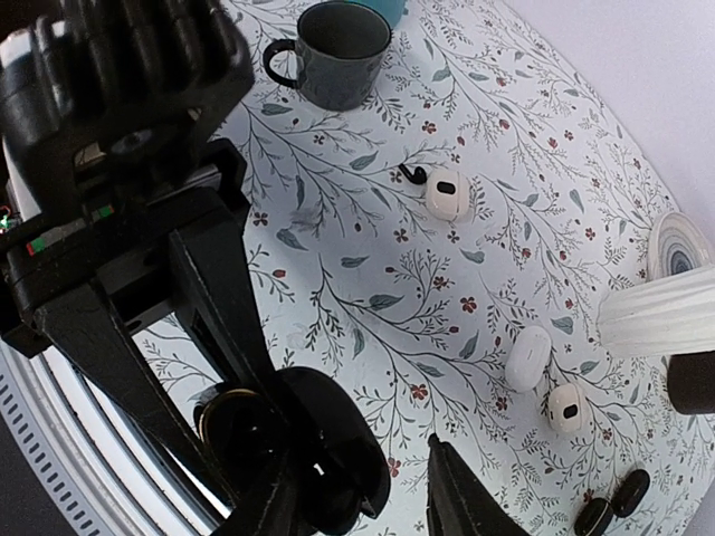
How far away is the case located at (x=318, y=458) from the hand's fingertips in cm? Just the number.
1.3
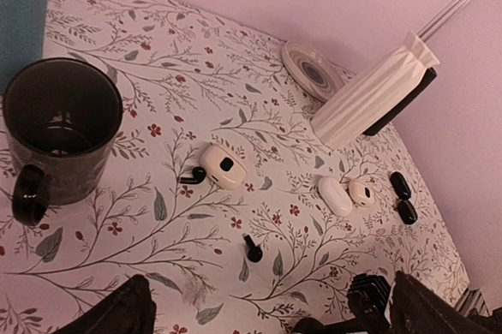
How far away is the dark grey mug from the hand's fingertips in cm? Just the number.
24.2
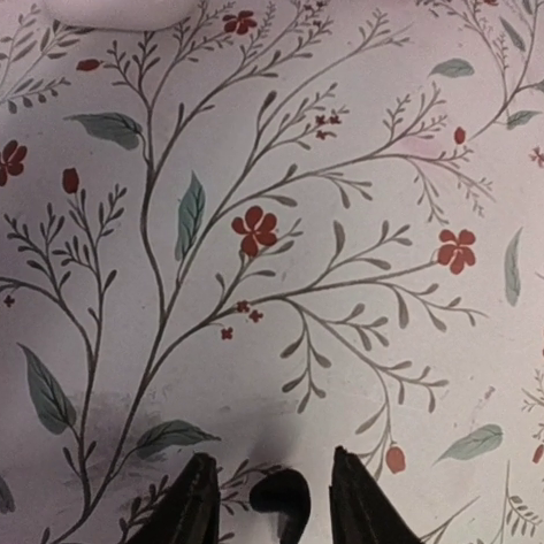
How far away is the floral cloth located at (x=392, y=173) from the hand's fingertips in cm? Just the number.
10.5
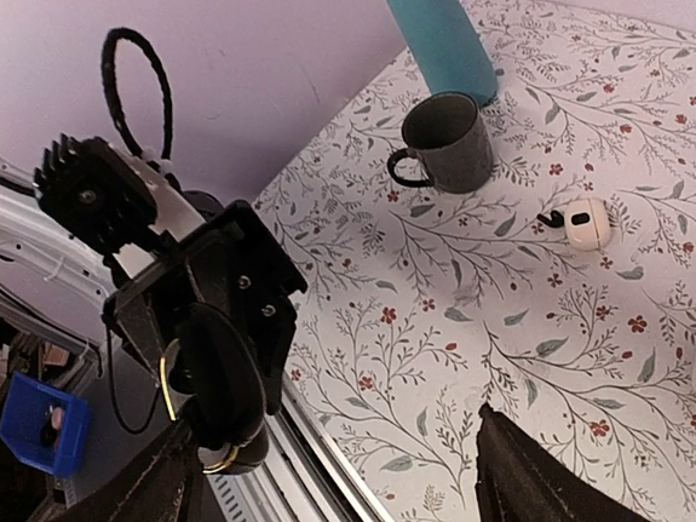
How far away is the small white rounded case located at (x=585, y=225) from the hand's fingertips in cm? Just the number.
34.8
